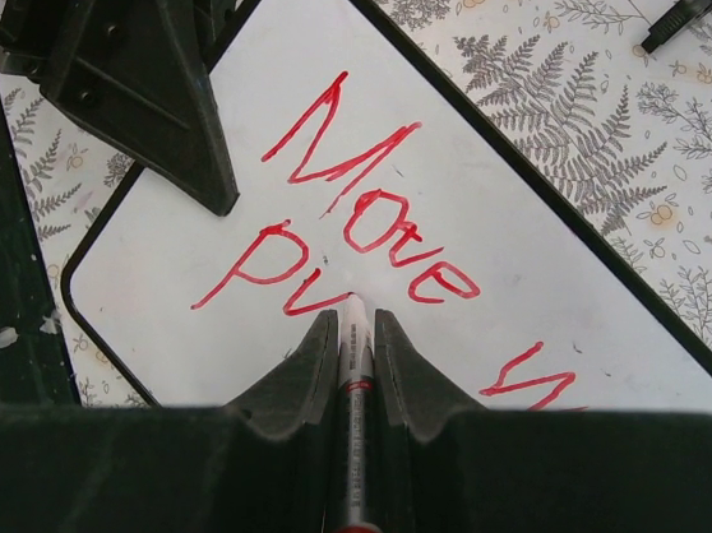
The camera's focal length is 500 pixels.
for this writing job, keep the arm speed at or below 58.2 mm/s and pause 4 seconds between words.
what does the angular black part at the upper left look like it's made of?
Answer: it looks like hard black plastic.
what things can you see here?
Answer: a white board with red writing, a marker, dark gripper fingers, a black angular part, a leaf-patterned covering and part of a black object at the top right.
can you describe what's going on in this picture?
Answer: a dark gripper is holding a marker with its tip against a white board that has red handwriting on it. the board has a black edge and lies on a pale surface printed with ferns and leafy sprigs. a black angular part pokes in over the board at the upper left.
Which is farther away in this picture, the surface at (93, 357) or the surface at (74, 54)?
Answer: the surface at (93, 357)
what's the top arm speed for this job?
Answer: the top arm speed is 58.2 mm/s.
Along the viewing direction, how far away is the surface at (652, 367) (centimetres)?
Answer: 17.1 centimeters
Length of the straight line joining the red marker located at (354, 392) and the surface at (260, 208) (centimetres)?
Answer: 12.0 centimeters
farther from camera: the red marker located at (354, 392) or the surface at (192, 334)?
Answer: the surface at (192, 334)
